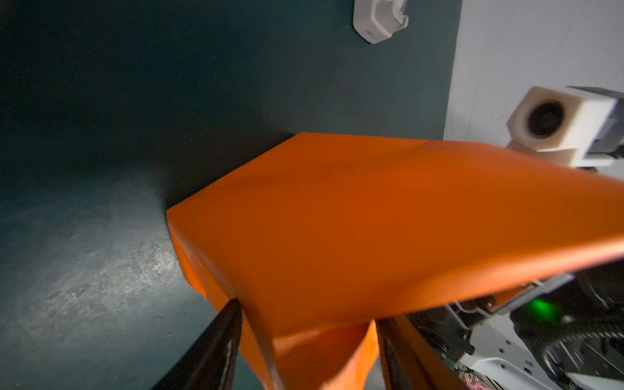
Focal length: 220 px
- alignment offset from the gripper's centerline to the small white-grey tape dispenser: Right by 75 millimetres; up by 135 millimetres.
